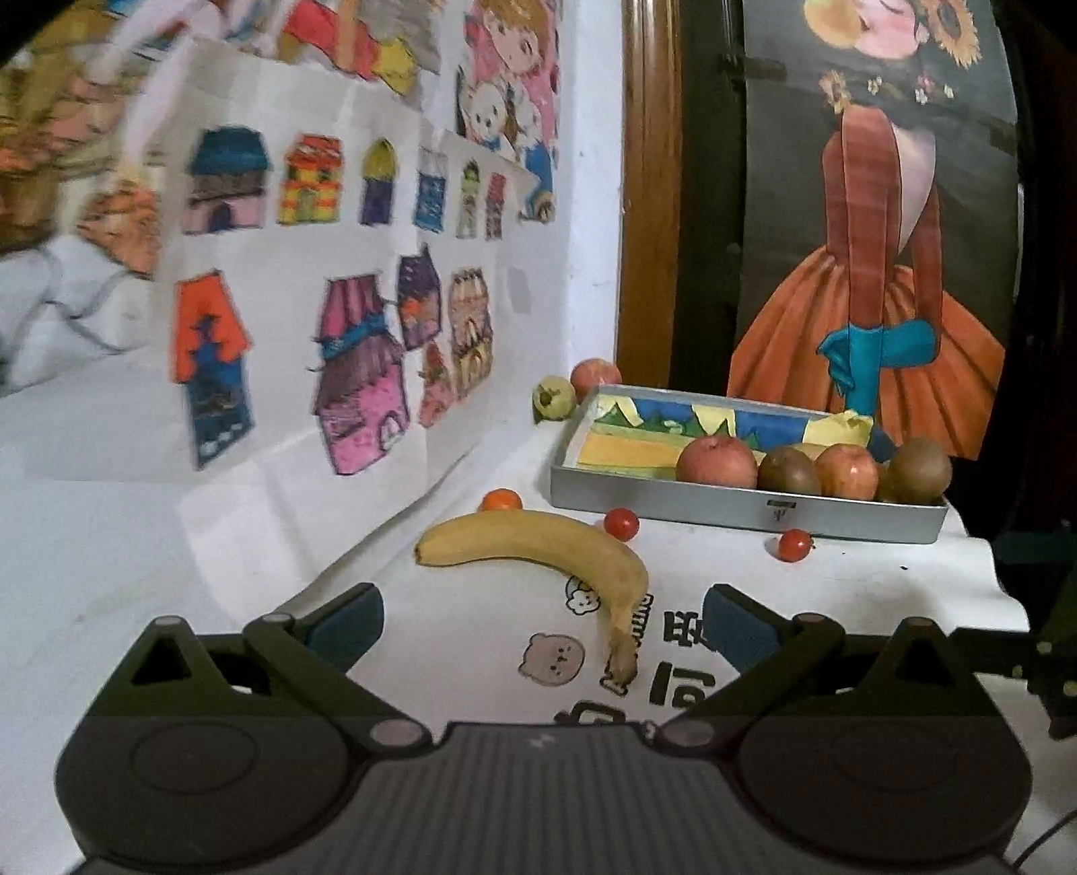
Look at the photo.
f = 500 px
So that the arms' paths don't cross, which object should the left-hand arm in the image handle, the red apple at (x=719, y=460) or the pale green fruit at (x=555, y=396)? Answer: The pale green fruit
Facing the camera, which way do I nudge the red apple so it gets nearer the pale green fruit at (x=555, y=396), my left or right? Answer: Right
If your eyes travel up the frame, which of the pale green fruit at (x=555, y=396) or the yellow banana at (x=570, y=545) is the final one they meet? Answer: The pale green fruit
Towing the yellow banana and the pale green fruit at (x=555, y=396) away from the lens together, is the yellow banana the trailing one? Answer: Yes
